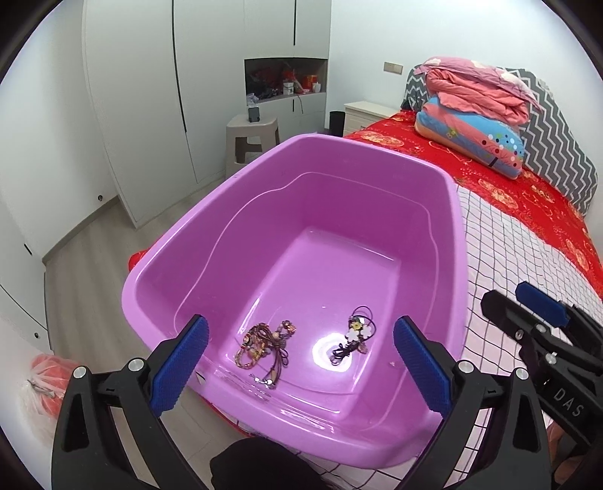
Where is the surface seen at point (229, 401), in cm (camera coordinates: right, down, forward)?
(-3.9, 8.0, 10.0)

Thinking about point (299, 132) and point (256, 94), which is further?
point (299, 132)

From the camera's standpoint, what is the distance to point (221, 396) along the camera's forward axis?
0.101 meters

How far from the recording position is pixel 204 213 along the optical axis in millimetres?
209

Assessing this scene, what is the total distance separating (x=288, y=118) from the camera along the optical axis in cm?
176.4

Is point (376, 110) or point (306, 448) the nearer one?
point (306, 448)

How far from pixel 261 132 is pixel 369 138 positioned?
606 millimetres

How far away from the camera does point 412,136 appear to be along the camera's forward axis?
97.7 cm

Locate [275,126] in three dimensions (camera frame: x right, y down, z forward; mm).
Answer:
(-154, -722, 1185)

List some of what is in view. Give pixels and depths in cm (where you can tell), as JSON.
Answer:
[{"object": "stool", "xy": [253, 143]}, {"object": "orange bag", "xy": [49, 377]}, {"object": "purple plastic tub", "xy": [445, 196], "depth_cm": 24.3}]

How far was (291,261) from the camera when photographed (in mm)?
395

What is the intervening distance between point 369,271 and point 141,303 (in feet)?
1.109

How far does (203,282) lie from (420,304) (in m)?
0.230

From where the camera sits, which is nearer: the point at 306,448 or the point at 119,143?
the point at 306,448

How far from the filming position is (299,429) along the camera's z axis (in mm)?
90

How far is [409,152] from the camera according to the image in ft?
2.640

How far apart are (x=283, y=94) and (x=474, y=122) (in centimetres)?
161.9

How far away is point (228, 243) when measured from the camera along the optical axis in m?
0.259
